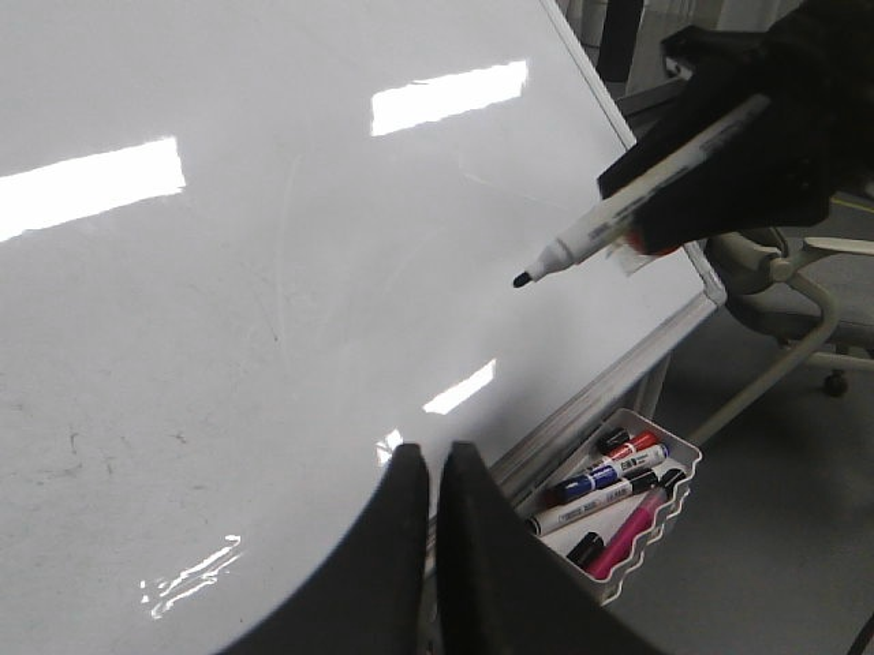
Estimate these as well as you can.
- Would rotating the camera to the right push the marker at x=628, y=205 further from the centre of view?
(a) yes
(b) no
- (b)
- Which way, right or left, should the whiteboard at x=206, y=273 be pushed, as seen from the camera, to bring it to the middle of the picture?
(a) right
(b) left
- (a)
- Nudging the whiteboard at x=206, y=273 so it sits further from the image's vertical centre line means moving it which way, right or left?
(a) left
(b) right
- (a)
